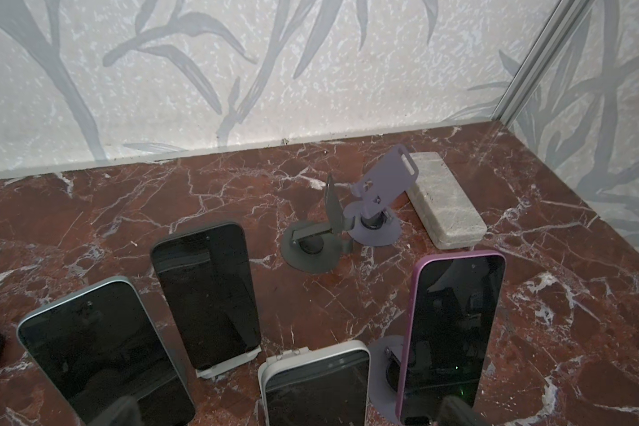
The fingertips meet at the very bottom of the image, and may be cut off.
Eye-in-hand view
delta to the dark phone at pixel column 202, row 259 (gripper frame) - left 67 millimeters, down 29 millimeters, forward 144 millimeters
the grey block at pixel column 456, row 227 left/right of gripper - right
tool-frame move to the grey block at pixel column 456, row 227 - right 227 millimeters, down 77 millimeters, forward 309 millimeters
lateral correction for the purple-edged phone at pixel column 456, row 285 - right
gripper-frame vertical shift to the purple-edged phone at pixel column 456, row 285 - down 37 millimeters
